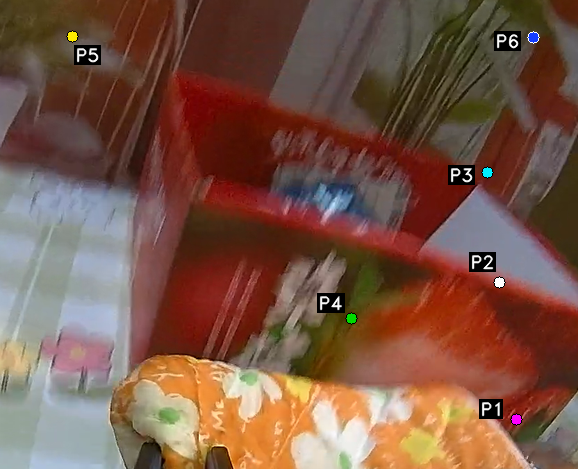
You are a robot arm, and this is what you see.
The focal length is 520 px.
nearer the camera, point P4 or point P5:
point P4
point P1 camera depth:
0.312 m
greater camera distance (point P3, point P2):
point P3
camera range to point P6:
0.555 m
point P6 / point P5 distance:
0.519 m
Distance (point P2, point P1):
0.125 m
